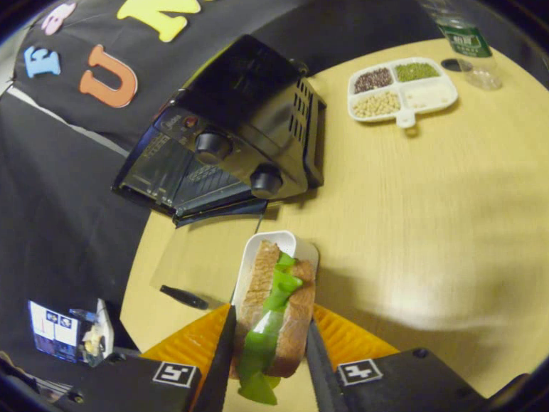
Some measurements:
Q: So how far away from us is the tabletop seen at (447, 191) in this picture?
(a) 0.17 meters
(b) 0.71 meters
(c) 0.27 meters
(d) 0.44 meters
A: (a)
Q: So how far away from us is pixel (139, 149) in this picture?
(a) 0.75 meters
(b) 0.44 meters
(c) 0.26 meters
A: (c)
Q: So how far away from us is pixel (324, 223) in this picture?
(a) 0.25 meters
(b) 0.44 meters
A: (a)
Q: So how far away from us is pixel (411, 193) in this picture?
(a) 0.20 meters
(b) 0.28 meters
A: (a)
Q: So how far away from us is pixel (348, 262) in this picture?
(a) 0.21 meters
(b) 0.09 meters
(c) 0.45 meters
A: (a)
